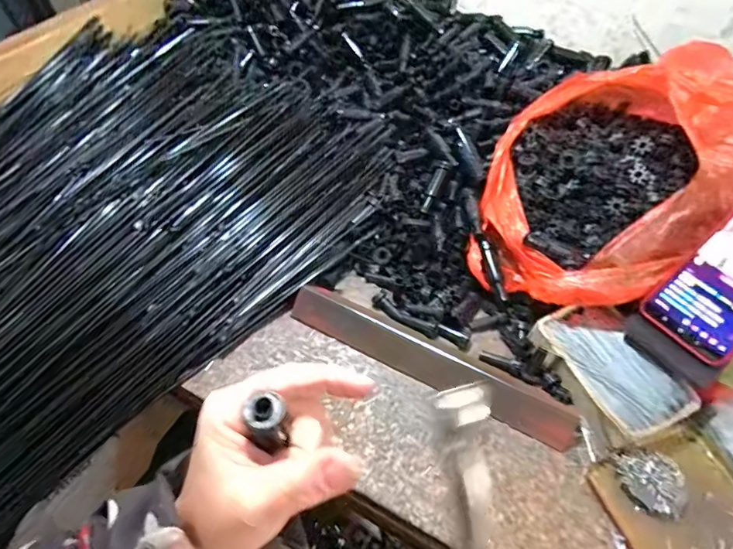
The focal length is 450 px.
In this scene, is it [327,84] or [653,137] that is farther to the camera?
[327,84]

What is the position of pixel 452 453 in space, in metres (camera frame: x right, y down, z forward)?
(0.075, 0.158, 0.398)

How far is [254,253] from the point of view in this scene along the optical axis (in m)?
0.471

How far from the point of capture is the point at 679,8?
58.2 centimetres

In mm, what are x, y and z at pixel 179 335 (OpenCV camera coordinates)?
(-183, 59, 434)

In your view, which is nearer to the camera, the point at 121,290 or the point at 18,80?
the point at 121,290

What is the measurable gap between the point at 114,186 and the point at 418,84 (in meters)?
0.424

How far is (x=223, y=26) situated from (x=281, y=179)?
0.310 meters

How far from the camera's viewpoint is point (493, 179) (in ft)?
1.564

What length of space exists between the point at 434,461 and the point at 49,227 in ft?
1.461

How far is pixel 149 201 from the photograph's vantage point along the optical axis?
47.1 centimetres

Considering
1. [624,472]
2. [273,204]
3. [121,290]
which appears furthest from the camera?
[273,204]

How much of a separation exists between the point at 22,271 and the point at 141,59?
30.5 centimetres

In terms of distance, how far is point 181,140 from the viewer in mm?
517

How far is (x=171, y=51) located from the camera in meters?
0.564

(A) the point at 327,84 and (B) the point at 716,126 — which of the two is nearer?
(B) the point at 716,126

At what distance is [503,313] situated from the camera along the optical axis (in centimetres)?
47.8

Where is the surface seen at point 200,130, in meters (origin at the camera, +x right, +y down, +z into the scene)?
(-0.195, -0.169, 0.522)

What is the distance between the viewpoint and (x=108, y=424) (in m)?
0.402

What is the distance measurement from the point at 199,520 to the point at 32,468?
28.2 centimetres

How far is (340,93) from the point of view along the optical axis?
678 mm

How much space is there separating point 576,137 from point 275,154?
12.93 inches

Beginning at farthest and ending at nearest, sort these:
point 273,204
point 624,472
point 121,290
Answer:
point 273,204, point 121,290, point 624,472
